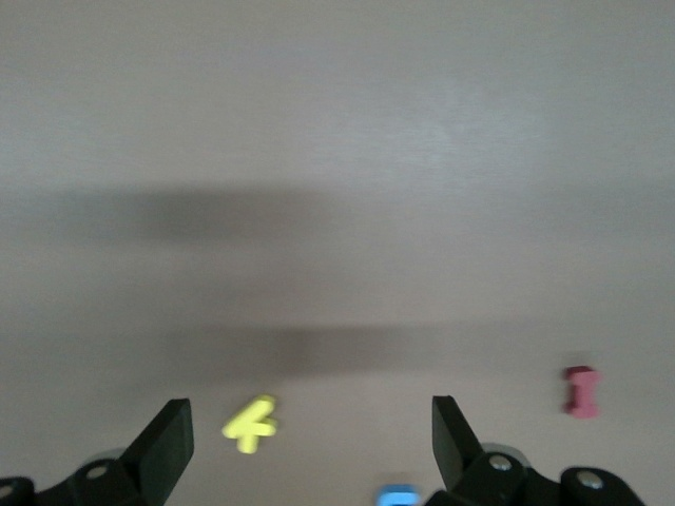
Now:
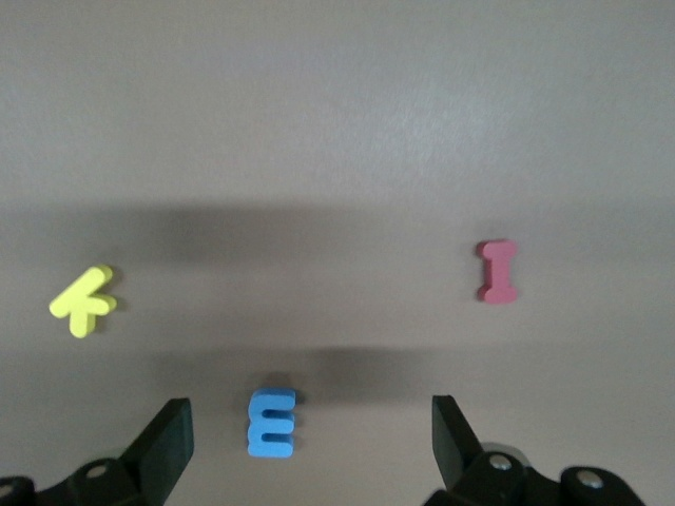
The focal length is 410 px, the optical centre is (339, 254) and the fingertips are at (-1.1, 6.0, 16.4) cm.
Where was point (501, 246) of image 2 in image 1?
[587, 375]
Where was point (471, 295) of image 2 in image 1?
[559, 409]
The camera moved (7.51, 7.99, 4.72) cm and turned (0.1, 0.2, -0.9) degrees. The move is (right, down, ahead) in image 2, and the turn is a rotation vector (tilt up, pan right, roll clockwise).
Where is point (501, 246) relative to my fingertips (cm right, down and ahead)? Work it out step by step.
In image 1: (587, 375)
Lens distortion: small
Corrected for the turn = (587, 375) rotated by (-0.1, -0.2, 0.9) degrees = (583, 379)
Parallax in y = 379 - 246 = 133 px
Pixels from centre = 379 - 254 = 125 px
Depth = (focal length * move down - pixels from centre * move ahead) / parallax = (410 * 7.99 - 125 * 4.72) / 133 = (3275.9 - 590) / 133 = 2685.9 / 133 = 20.2 cm
Right of the camera = (x - centre x) * depth / focal length = (501 - 339) * 20.2 / 410 = 8.0 cm
Down from the camera = (y - centre y) * depth / focal length = (246 - 254) * 20.2 / 410 = -0.4 cm
From the fingertips = (right, down, depth) - fingertips = (8.0, -0.4, 20.2) - (-1.1, 6.0, 16.4) = (9.1, -6.4, 3.8) cm
Between the fingers? no
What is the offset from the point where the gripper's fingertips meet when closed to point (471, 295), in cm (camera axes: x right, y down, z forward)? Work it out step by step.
In image 1: (559, 409)
Lens distortion: small
Corrected for the turn = (559, 409) rotated by (-0.1, -0.2, 0.9) degrees = (555, 413)
Parallax in y = 413 - 295 = 118 px
Pixels from centre = 413 - 254 = 159 px
Depth = (focal length * move down - pixels from centre * move ahead) / parallax = (410 * 7.99 - 159 * 4.72) / 118 = (3275.9 - 750.48) / 118 = 2525.42 / 118 = 21.4 cm
Right of the camera = (x - centre x) * depth / focal length = (471 - 339) * 21.4 / 410 = 6.9 cm
Down from the camera = (y - centre y) * depth / focal length = (295 - 254) * 21.4 / 410 = 2.1 cm
From the fingertips = (right, down, depth) - fingertips = (6.9, 2.1, 21.4) - (-1.1, 6.0, 16.4) = (8.0, -3.9, 5.0) cm
Between the fingers? no
